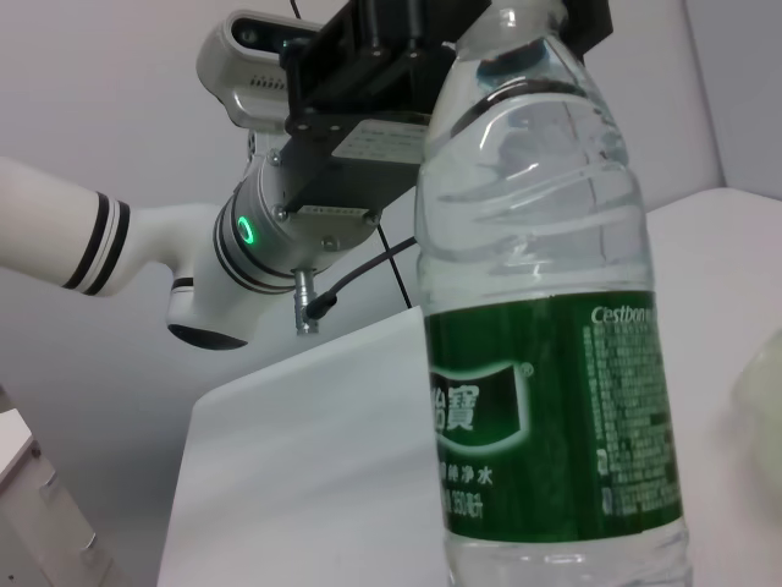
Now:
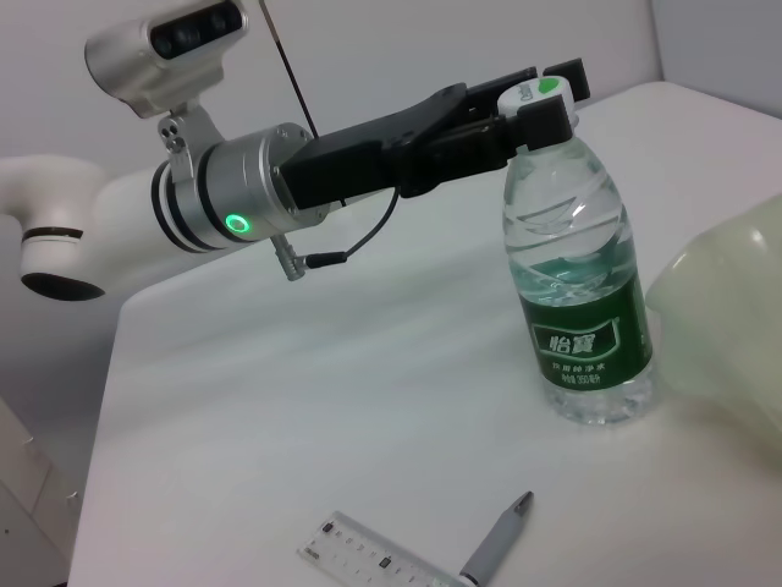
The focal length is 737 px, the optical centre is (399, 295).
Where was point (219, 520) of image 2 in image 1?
out of view
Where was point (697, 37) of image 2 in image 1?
[757, 144]
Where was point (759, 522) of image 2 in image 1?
out of view
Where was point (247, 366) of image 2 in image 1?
[318, 462]
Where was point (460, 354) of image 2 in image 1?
hidden
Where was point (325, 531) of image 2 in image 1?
out of view
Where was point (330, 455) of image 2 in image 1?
[406, 552]
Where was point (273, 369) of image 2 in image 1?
[344, 465]
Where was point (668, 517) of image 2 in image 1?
out of view
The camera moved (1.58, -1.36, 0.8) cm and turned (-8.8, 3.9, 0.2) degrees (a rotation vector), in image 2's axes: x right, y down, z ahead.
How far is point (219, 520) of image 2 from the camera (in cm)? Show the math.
Same point in image 1: out of view, so can't triangulate
Estimated depth ~ 42.4 cm
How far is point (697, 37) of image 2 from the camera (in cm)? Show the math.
Same point in image 1: (757, 144)
Lens distortion: small
With the camera's turn undone = (757, 144) rotated by (8.8, -3.9, -0.2) degrees = (710, 27)
Parallax in x = 710 - 697 = 13 px
Pixels from centre = 710 - 399 = 311 px
Depth = (focal length * move right - pixels from centre * move ahead) / parallax = (737 * 1.58 - 311 * 0.8) / 13 = (1164.46 - 248.8) / 13 = 915.66 / 13 = 70.4 cm
